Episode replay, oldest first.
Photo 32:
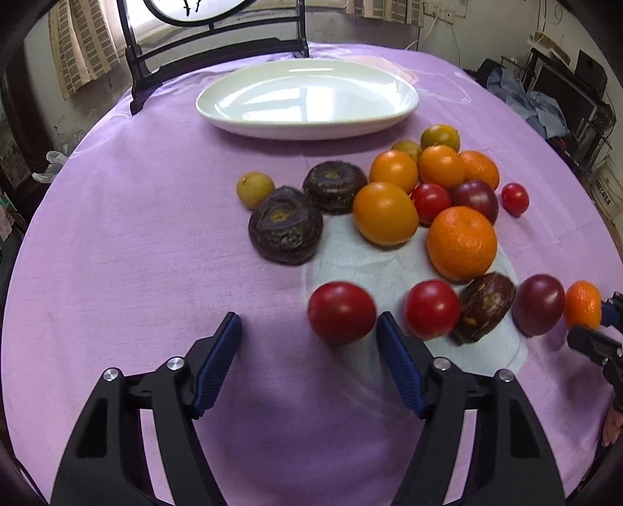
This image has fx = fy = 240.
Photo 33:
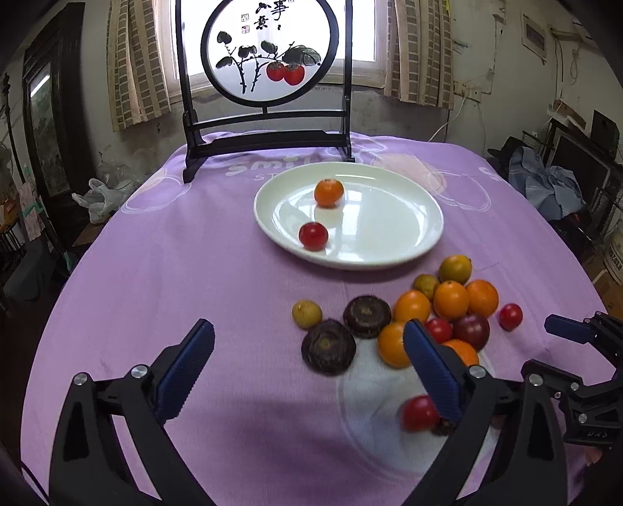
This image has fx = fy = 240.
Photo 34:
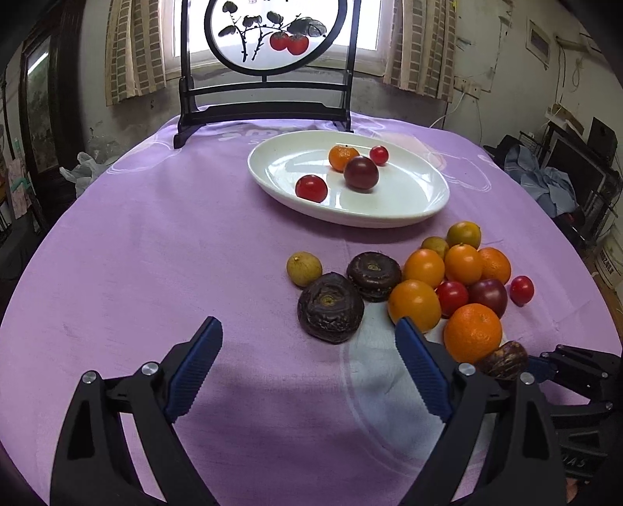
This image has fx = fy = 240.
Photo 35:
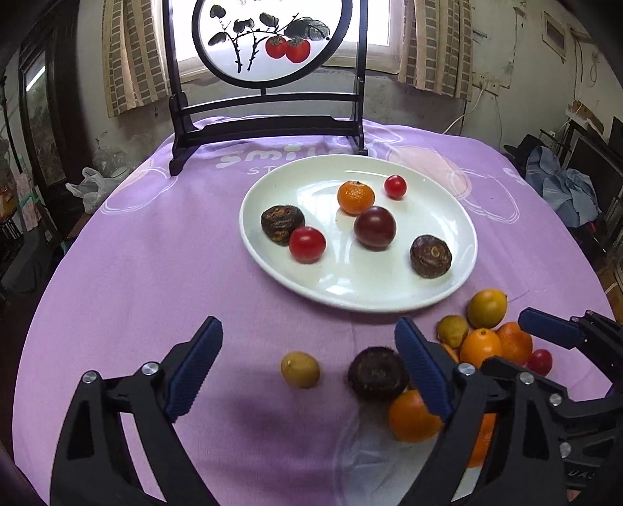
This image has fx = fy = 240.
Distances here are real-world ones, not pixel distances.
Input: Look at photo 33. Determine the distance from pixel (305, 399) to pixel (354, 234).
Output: The distance is about 201 millimeters.
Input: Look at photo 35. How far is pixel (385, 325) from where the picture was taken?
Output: I'd say 183 millimeters.
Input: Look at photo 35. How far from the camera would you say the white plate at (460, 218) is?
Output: 238 millimeters.
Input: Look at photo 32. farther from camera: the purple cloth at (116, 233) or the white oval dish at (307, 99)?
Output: I'd go with the white oval dish.
